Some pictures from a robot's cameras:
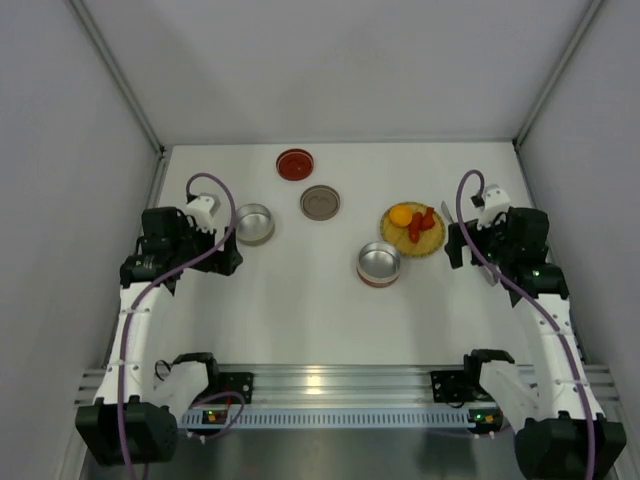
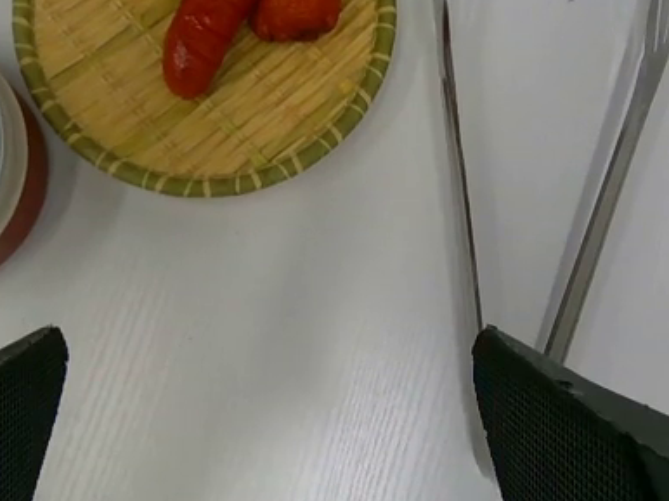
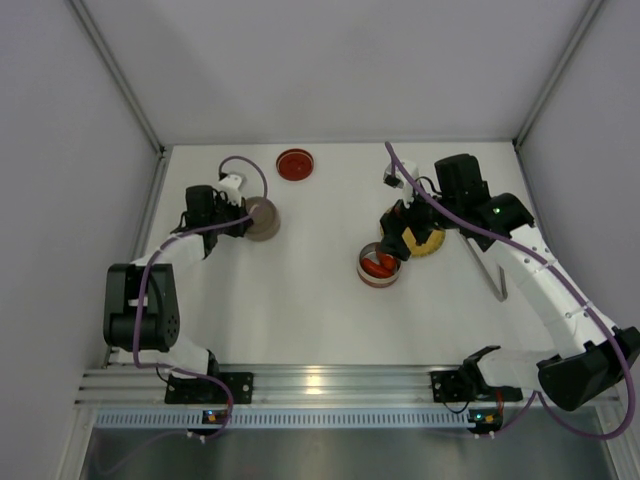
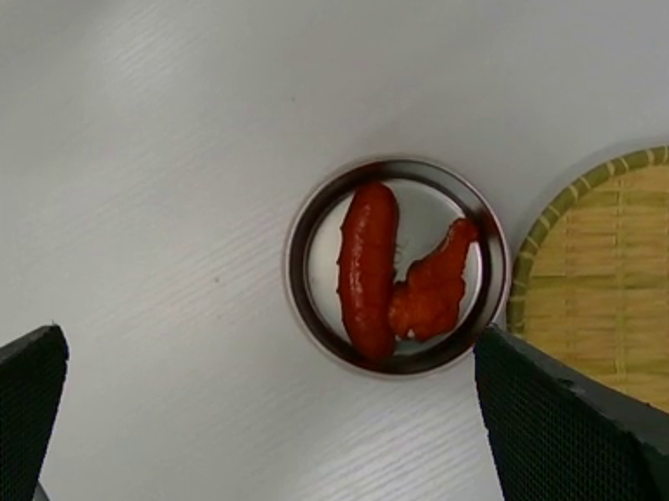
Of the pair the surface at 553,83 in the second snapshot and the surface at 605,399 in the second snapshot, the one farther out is the surface at 553,83 in the second snapshot.
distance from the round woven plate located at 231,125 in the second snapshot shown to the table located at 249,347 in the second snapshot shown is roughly 0.104 m
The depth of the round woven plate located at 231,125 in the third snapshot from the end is 0.316 m.
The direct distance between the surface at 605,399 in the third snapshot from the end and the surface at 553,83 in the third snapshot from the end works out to 0.268 m.
